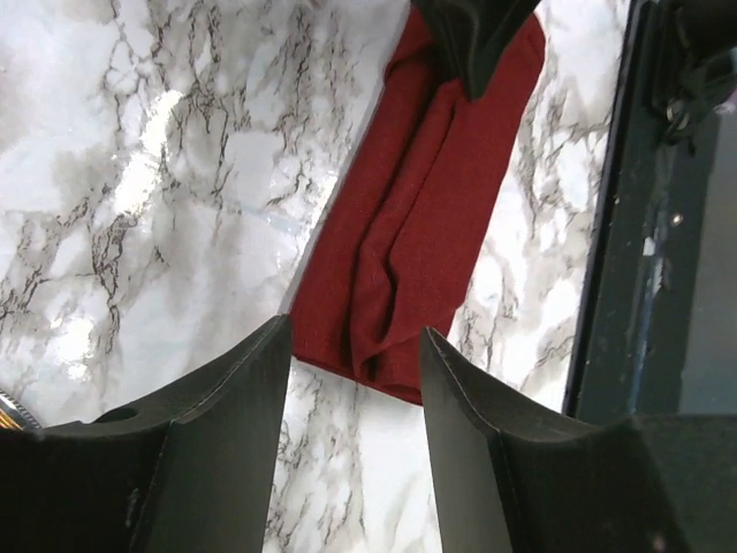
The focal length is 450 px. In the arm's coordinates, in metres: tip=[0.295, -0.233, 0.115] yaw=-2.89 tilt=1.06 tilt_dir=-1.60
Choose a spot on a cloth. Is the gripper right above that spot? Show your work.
Cloth: pixel (395, 254)
Spot straight below the gripper: (278, 337)
Gap right in the picture ≈ 0.058 m
Gap up in the picture ≈ 0.045 m
Picture right, in the arm's axes = (cos(yaw), sin(yaw)) = (cos(-2.89), sin(-2.89)) = (-0.969, -0.249)
Picture up, in the arm's axes = (-sin(yaw), cos(yaw)) = (0.249, -0.969)
Move = gap right * picture right + gap up * picture up = 0.058 * (-0.969, -0.249) + 0.045 * (0.249, -0.969) = (-0.045, -0.058) m
New position = tip + move = (0.295, -0.233) + (-0.045, -0.058) = (0.250, -0.291) m
Length of the move = sqrt((-0.045)^2 + (-0.058)^2) = 0.073 m
Lined up (within 0.02 m)? 0.073 >= 0.02, so no
